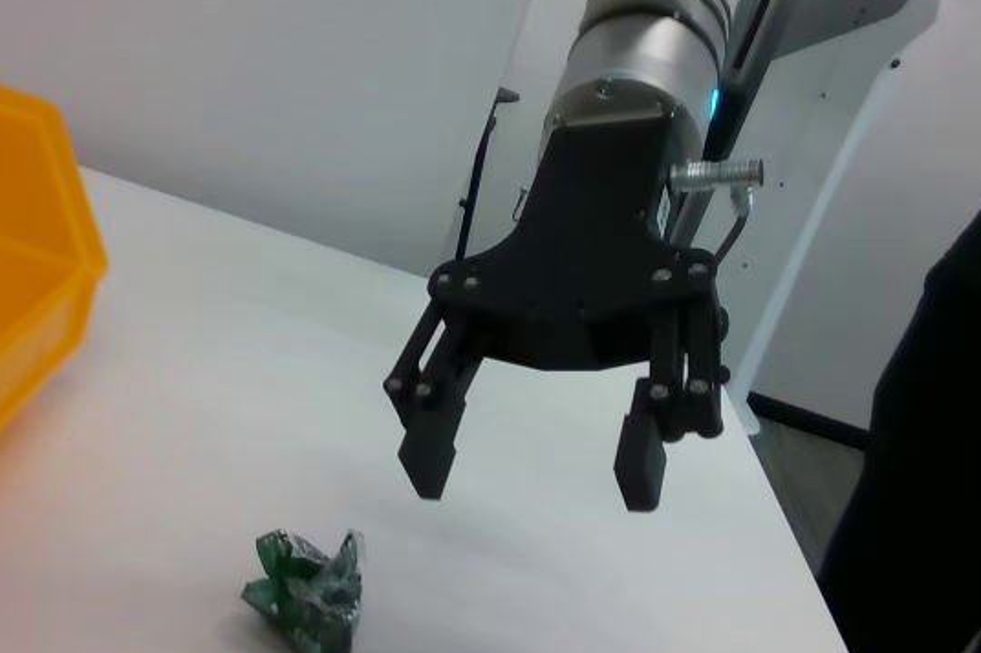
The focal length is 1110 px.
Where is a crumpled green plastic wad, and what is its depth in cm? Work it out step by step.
Position in the image: (306, 597)
Opposite edges: (244, 600), (359, 603)
Span in pixels = √((359 - 244)² + (603 - 600)²) = 115 px
Actual span ≈ 4.0 cm
Depth = focal length × actual span / span in pixels = 1110 × 4.0 / 115 = 38.6 cm
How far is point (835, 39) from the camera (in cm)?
184.0
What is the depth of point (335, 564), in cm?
38.0
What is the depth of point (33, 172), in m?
0.460
